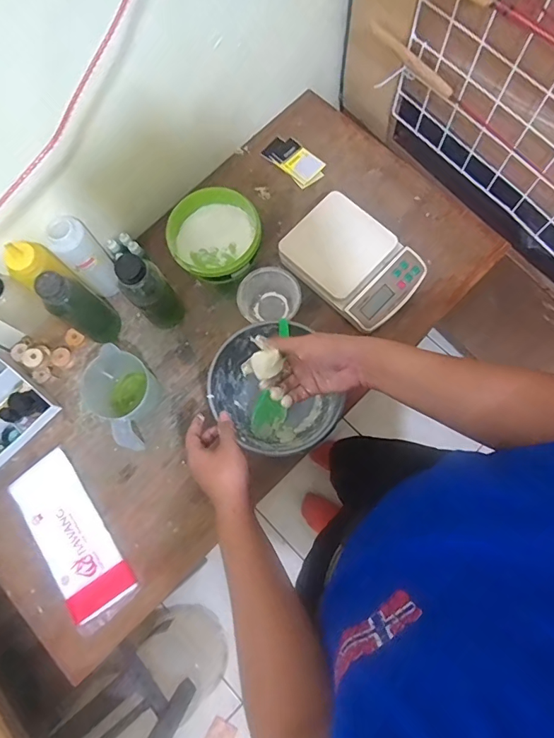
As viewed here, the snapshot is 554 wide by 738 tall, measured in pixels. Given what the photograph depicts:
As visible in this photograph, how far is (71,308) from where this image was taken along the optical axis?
0.669m

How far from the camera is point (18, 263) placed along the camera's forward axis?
638mm

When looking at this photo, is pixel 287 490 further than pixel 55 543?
Yes

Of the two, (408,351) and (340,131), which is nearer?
(408,351)

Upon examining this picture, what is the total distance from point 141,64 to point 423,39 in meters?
0.427

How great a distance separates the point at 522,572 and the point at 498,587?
16mm

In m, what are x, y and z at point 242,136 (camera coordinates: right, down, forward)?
(-0.069, -0.460, 0.903)

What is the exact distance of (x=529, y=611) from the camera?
23.2cm

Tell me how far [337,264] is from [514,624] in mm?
613

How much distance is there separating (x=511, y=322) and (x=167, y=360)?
75.5 cm

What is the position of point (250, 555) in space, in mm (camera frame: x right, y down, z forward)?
(-29, 206, 503)

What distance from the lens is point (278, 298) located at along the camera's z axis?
794 mm

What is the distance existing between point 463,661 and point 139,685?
986 millimetres

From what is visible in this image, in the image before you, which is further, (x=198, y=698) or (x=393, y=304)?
(x=198, y=698)

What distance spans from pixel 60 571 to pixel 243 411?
0.371 m

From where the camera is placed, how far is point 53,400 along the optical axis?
0.775m

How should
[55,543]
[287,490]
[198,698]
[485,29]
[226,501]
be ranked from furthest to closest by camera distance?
[287,490] > [198,698] > [55,543] > [485,29] > [226,501]

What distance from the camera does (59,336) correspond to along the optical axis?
0.784 metres

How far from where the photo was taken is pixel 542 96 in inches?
24.70

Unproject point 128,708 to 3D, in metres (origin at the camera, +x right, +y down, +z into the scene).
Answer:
(-0.361, 0.829, 1.117)

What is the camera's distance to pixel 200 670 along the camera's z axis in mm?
1154

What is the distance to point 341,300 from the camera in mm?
753

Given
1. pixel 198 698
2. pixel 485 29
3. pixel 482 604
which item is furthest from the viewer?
pixel 198 698
